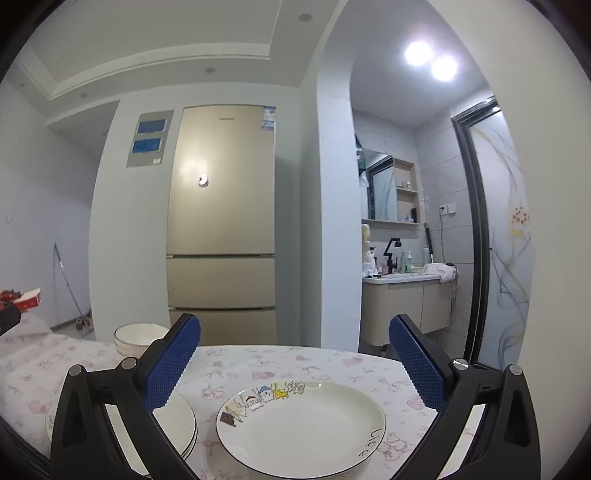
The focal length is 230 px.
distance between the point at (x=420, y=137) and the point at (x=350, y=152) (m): 1.26
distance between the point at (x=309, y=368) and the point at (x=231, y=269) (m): 0.67
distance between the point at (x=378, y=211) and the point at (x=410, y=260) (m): 0.49
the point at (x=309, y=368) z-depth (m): 0.41
